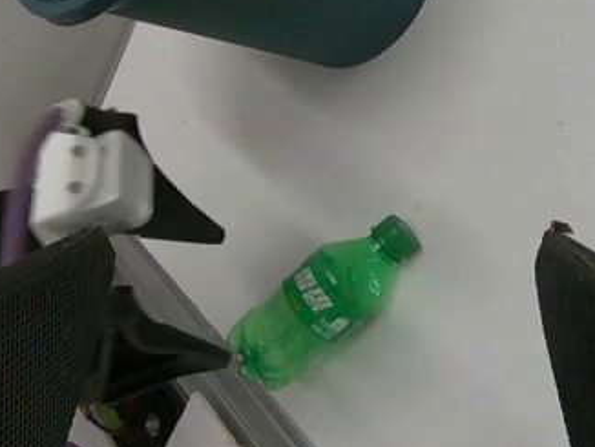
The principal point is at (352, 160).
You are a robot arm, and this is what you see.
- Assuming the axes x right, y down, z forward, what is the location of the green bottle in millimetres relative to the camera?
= [-10, 92, 505]
